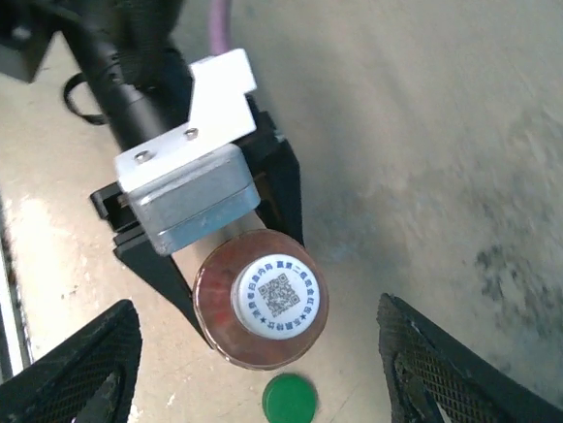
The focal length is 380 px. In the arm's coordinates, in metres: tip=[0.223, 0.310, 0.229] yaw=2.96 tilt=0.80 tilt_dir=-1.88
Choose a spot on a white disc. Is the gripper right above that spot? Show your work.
White disc: at (279, 293)
Where the gripper would land: (245, 315)
Error right in the image ≈ 0.012 m
Error up in the image ≈ 0.007 m
Image right, in the arm's axes = (cos(yaw), sin(yaw)) = (cos(2.96), sin(2.96)) = (-0.984, 0.181)
Image up, in the arm's axes = (-sin(yaw), cos(yaw)) = (-0.181, -0.984)
Move = error right * image right + error up * image up = 0.012 * (-0.984, 0.181) + 0.007 * (-0.181, -0.984) = (-0.013, -0.005) m
New position = tip + move = (0.223, 0.310) + (-0.013, -0.005) = (0.210, 0.305) m
Length of the move = sqrt((-0.013)^2 + (-0.005)^2) = 0.014 m
Lined up (within 0.02 m)? 0.014 < 0.02, so yes
